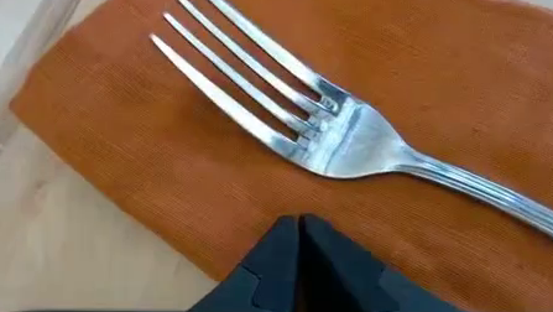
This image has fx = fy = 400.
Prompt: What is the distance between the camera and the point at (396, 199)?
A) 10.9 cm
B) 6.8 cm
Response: A) 10.9 cm

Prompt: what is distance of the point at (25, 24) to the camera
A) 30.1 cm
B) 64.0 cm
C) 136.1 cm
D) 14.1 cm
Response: D) 14.1 cm

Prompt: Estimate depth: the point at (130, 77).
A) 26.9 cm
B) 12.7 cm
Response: B) 12.7 cm

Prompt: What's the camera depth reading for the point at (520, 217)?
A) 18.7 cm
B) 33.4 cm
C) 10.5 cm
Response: C) 10.5 cm

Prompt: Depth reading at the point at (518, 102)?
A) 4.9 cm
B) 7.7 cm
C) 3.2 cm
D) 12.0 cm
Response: D) 12.0 cm

